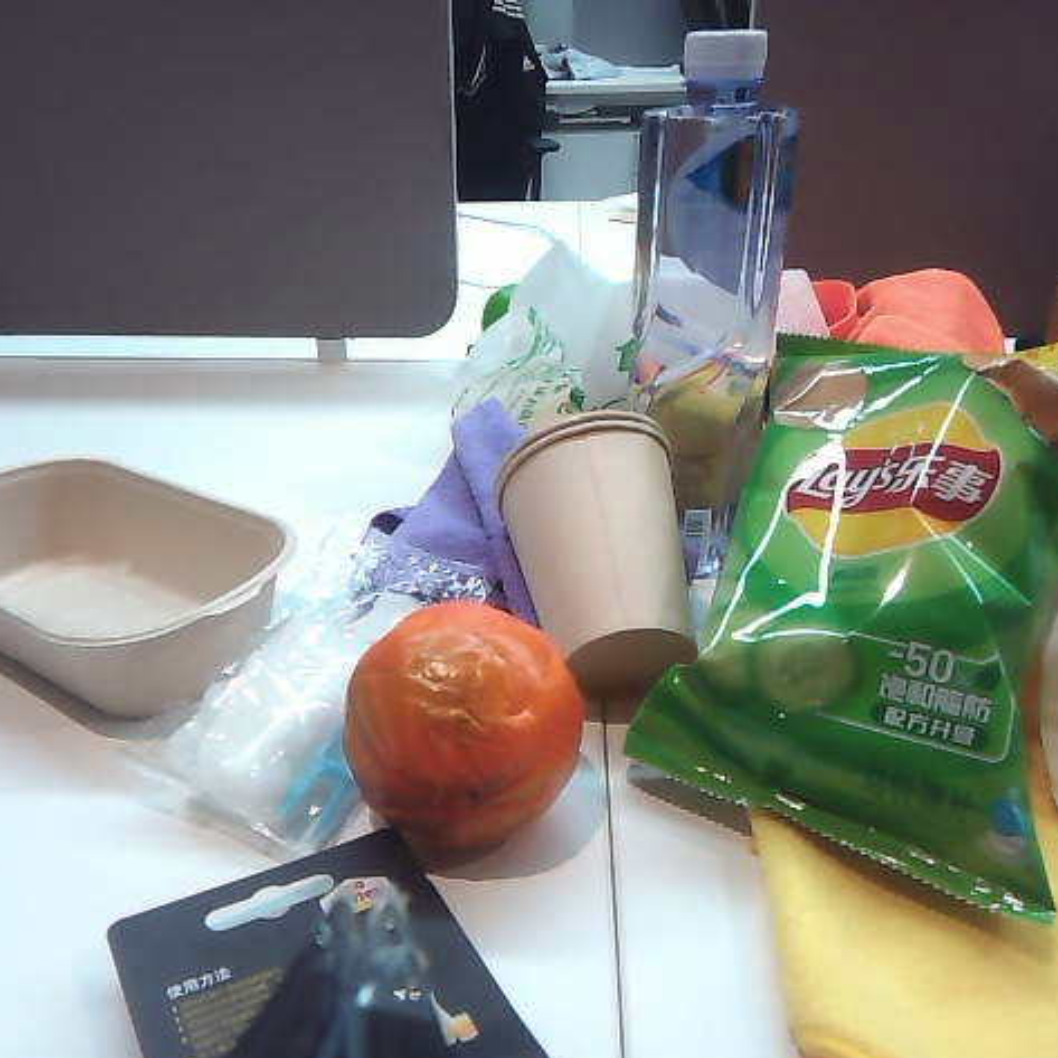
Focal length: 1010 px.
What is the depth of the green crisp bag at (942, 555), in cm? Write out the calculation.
Real size ≈ 15.6 cm
Edge pixels: (833, 841), (1005, 392)
Apparent size = √((1005 − 833)² + (841 − 392)²) = 481 px
Distance from the camera = focal length × real size / apparent size = 1010 × 15.6 / 481 = 32.8 cm
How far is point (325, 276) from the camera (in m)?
0.730
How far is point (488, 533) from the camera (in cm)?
45.2
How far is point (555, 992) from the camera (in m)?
0.282
